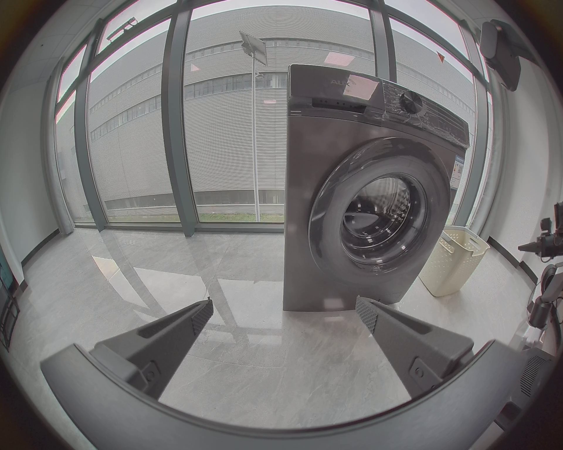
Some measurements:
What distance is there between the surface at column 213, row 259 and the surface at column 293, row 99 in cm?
About 94.6 centimetres
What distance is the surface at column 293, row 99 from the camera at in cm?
About 25.5 centimetres
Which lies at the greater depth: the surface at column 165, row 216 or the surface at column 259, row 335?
The surface at column 165, row 216
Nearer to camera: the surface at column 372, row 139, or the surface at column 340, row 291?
The surface at column 372, row 139
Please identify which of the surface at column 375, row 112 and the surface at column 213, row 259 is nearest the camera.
The surface at column 375, row 112
